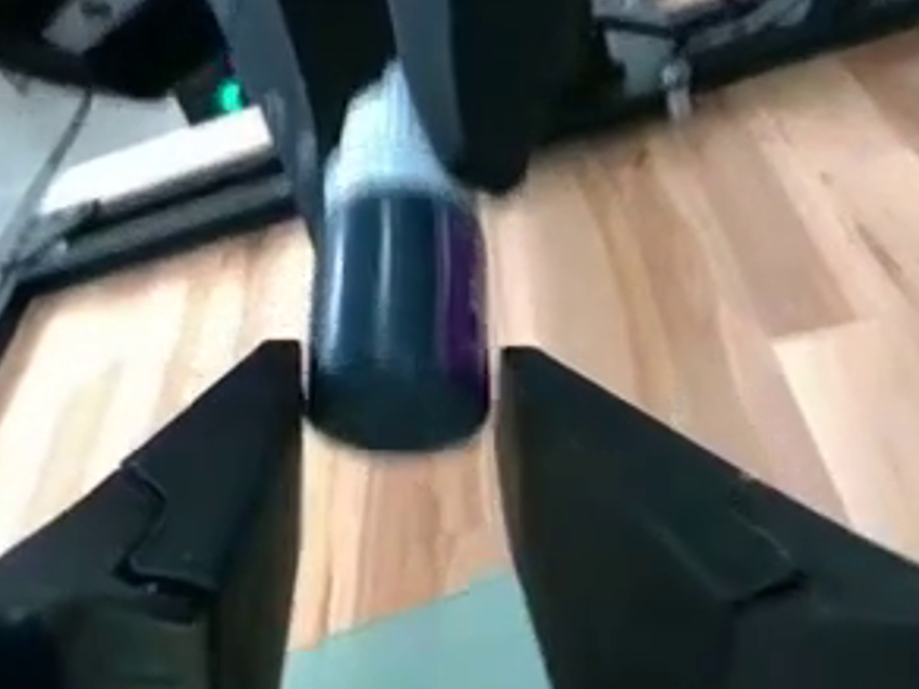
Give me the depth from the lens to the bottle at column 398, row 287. 100 millimeters.
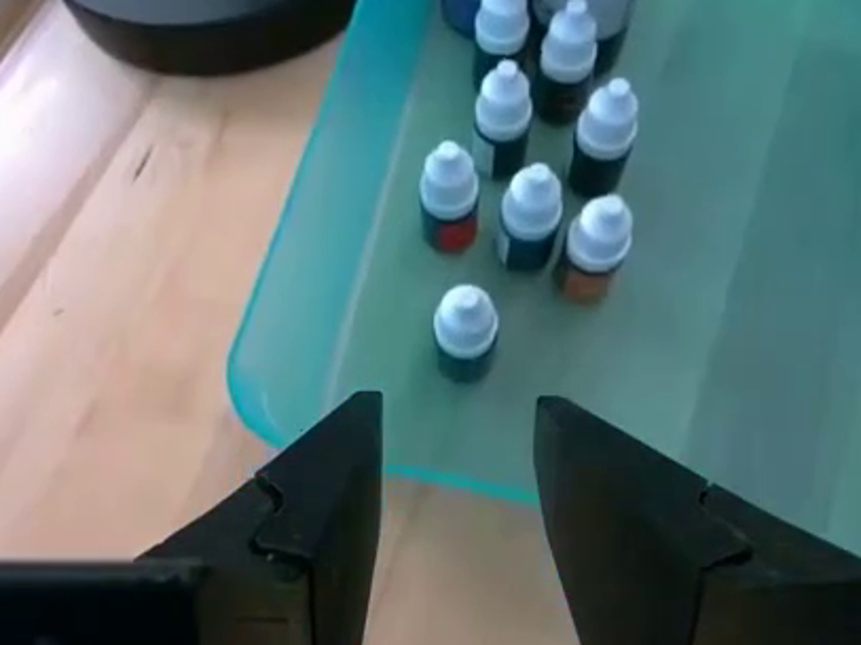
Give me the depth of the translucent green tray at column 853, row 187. 233 millimeters.
